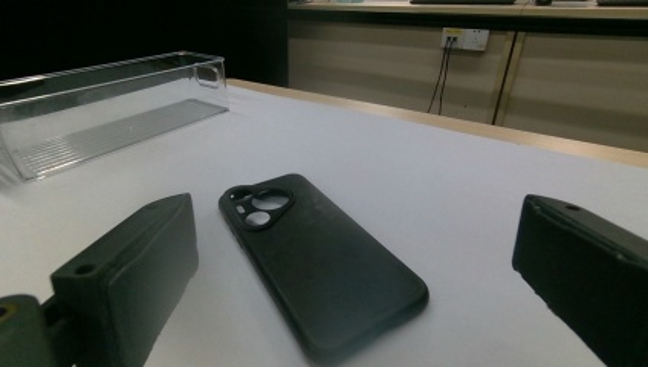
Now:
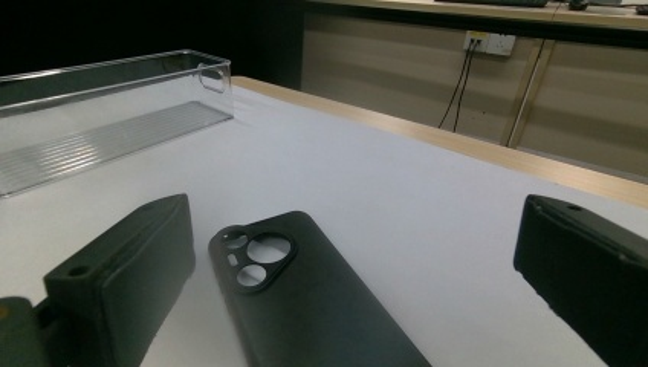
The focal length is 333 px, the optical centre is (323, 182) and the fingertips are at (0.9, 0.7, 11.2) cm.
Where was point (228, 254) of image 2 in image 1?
[236, 205]
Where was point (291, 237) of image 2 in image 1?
[289, 192]
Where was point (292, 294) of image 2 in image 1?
[293, 231]
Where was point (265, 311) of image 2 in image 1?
[271, 241]
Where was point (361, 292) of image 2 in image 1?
[355, 229]
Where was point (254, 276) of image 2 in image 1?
[259, 218]
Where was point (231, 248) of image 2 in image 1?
[239, 201]
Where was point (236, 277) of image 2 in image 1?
[244, 219]
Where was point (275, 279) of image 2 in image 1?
[278, 220]
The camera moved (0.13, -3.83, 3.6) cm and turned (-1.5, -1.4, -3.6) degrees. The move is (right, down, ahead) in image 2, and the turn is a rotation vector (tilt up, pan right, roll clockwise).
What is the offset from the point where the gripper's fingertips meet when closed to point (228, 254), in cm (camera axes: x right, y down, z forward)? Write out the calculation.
In image 1: (236, 205)
Lens distortion: small
With the camera's turn undone = (236, 205) rotated by (1.5, 1.4, 3.6) degrees = (244, 191)
Shift in y = 191 − 254 = -63 px
Pixels from centre = 191 − 182 = 9 px
Depth = (focal length × move down − pixels from centre × move ahead) ÷ shift = (333 × (-3.83) − 9 × 3.6) ÷ (-63) = (-1275.39 − 32.4) ÷ (-63) = -1307.79 ÷ (-63) = 20.8 cm
Right of the camera = (x − centre x) × depth ÷ focal length = (228 − 323) × 20.8 ÷ 333 = -5.9 cm
Down from the camera = (y − centre y) × depth ÷ focal length = (254 − 182) × 20.8 ÷ 333 = 4.5 cm
From the fingertips = (right, down, depth) − fingertips = (-5.9, 4.5, 20.8) − (0.9, 0.7, 11.2) = (-6.8, 3.8, 9.6) cm
Is that point where the fingertips would close? no
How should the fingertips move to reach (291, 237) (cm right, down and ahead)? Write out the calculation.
In image 1: (289, 192)
Lens distortion: small
With the camera's turn undone = (289, 192) rotated by (1.5, 1.4, 3.6) degrees = (297, 181)
Shift in y = 181 − 237 = -56 px
Pixels from centre = 181 − 182 = -1 px
Depth = (focal length × move down − pixels from centre × move ahead) ÷ shift = (333 × (-3.83) − (-1) × 3.6) ÷ (-56) = (-1275.39 − (-3.6)) ÷ (-56) = -1271.79 ÷ (-56) = 22.7 cm
Right of the camera = (x − centre x) × depth ÷ focal length = (291 − 323) × 22.7 ÷ 333 = -2.2 cm
Down from the camera = (y − centre y) × depth ÷ focal length = (237 − 182) × 22.7 ÷ 333 = 3.7 cm
From the fingertips = (right, down, depth) − fingertips = (-2.2, 3.7, 22.7) − (0.9, 0.7, 11.2) = (-3.1, 3.0, 11.5) cm
Is that point where the fingertips would close? no
